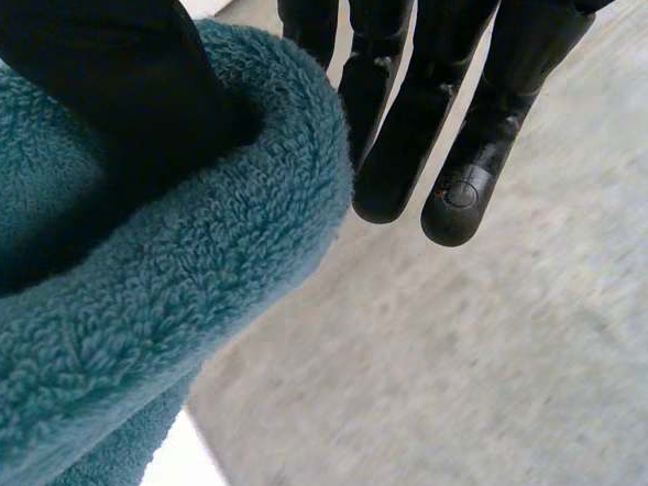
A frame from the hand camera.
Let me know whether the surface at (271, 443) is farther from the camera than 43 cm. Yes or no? yes
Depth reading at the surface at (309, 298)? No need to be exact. about 70 cm
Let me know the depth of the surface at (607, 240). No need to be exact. about 61 cm
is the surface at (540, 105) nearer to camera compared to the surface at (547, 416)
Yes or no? no
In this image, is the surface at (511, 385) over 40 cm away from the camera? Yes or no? yes
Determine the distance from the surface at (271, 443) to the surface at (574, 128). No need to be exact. about 66 cm
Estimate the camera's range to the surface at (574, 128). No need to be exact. about 66 cm
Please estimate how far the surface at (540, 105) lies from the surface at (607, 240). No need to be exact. about 23 cm
